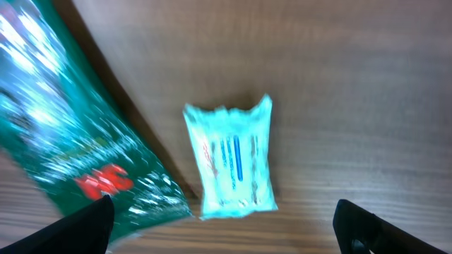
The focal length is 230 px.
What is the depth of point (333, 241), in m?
0.288
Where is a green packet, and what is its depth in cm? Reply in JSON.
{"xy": [79, 150], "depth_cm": 21.4}
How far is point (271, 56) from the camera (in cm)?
20.2
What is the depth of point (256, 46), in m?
0.199
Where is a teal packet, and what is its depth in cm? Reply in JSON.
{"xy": [228, 132], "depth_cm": 19.7}
